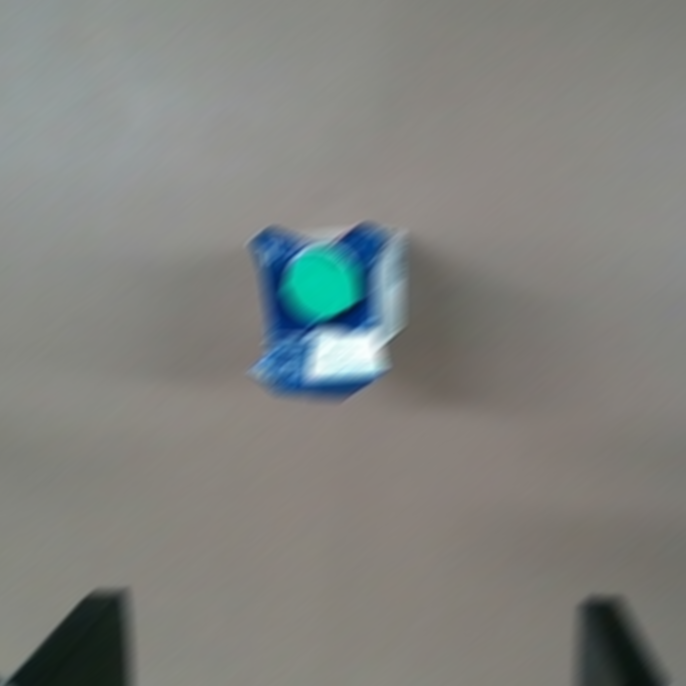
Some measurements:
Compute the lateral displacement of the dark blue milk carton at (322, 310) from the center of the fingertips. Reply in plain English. With respect to the gripper tips, the lateral displacement of the dark blue milk carton at (322, 310) is 2.8 centimeters left.
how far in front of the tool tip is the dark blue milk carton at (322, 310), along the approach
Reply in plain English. The gripper's remaining advance to be level with the dark blue milk carton at (322, 310) is 19.5 centimeters.
